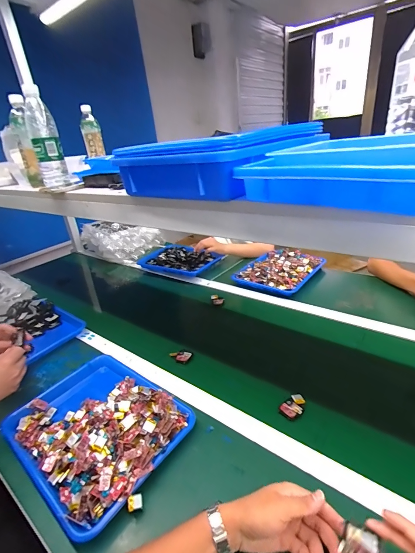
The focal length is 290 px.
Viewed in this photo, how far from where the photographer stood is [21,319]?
894 mm

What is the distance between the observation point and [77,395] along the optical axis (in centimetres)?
68.3

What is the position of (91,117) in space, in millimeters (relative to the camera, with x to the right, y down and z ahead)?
(-387, -530, 966)

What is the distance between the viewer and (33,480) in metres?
0.473

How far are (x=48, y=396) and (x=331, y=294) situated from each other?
0.859 metres

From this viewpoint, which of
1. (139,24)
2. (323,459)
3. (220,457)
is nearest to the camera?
(220,457)

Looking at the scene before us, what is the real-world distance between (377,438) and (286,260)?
0.681 metres

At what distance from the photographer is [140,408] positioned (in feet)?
1.785

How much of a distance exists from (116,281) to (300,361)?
35.93 inches

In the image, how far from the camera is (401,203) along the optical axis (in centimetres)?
25.9

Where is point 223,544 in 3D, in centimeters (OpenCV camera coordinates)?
(1.9, 32.4, 35.0)

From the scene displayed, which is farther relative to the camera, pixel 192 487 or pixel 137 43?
pixel 137 43

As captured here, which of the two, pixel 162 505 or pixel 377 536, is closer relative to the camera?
pixel 377 536

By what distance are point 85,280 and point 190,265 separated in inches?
26.10

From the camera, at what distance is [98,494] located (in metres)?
0.431

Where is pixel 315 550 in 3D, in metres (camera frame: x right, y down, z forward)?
(0.130, 0.330, 0.349)

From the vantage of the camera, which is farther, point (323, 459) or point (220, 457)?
point (323, 459)

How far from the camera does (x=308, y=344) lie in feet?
4.130

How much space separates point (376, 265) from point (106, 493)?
0.942 m

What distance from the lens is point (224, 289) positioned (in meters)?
1.050

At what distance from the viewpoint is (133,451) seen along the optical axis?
1.548 feet

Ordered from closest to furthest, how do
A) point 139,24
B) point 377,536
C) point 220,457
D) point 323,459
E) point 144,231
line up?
point 377,536
point 220,457
point 323,459
point 144,231
point 139,24

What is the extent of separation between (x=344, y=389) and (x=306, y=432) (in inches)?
30.82
